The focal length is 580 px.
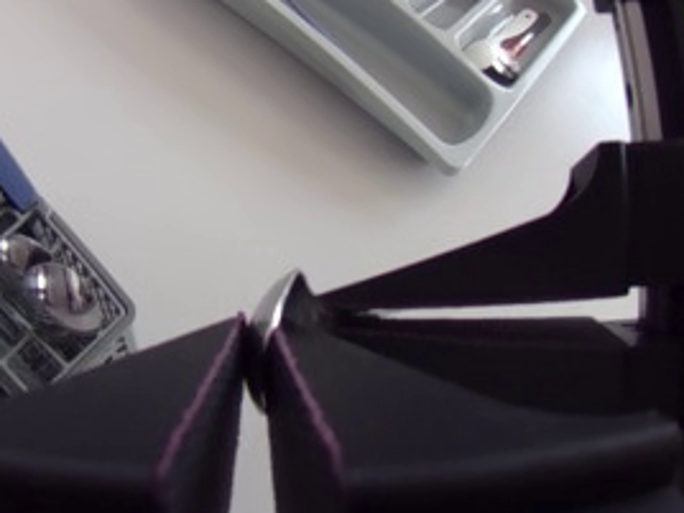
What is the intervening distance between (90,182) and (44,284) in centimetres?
18.0

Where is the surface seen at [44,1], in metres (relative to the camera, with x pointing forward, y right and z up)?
(0.393, -0.240, 0.206)

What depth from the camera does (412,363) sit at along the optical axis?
12.7 cm

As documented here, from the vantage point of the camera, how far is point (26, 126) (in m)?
0.346

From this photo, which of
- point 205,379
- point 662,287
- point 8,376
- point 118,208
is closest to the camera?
point 205,379

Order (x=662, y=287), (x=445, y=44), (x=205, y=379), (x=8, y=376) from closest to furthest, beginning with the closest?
(x=205, y=379) < (x=662, y=287) < (x=8, y=376) < (x=445, y=44)

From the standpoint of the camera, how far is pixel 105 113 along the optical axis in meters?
0.366

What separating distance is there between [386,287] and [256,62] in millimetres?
329

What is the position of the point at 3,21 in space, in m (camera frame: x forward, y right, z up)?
(0.377, -0.268, 0.184)

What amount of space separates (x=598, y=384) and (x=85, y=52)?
0.406m

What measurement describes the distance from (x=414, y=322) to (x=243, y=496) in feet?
0.670

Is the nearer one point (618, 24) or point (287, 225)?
point (618, 24)

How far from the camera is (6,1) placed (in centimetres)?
38.6

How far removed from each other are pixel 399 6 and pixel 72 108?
25.3 cm

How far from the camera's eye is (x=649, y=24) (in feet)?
0.388

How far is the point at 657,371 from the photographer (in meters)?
0.109

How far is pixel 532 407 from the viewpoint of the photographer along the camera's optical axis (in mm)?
115

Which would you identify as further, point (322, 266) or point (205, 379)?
point (322, 266)

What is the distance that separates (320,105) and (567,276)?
32.4 centimetres

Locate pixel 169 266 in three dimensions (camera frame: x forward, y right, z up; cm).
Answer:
(33.4, -10.2, -0.7)

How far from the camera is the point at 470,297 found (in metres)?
0.121

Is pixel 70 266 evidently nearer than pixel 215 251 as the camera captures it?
Yes

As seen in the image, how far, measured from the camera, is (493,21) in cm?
47.2
